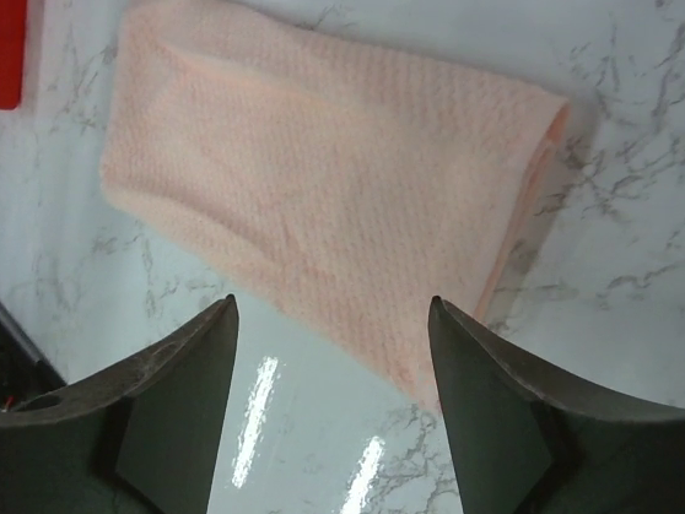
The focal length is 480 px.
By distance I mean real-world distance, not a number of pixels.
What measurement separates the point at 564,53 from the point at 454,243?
7.9 cm

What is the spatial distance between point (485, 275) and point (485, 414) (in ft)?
0.329

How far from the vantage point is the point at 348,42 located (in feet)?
0.699

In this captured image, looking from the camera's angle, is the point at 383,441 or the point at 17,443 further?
the point at 383,441

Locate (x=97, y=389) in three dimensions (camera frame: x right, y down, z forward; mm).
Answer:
(-42, 23, 82)

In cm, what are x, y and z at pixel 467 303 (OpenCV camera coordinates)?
(5.0, 1.9, 19.4)

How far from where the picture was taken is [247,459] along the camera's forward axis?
0.293 meters

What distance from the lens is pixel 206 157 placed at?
0.273 metres

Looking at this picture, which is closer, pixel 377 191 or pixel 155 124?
pixel 377 191

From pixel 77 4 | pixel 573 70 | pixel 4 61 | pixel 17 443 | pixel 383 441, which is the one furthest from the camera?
pixel 4 61

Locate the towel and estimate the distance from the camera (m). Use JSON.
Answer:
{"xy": [328, 182], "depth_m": 0.231}

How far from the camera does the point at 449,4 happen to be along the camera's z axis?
18.6 cm

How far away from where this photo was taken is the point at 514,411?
0.263ft

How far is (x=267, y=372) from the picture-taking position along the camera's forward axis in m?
0.273

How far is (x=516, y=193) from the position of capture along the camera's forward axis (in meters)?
0.178

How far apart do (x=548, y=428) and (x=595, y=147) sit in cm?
12.7

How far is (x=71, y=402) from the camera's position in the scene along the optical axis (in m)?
0.074

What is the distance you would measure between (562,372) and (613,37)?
124 millimetres
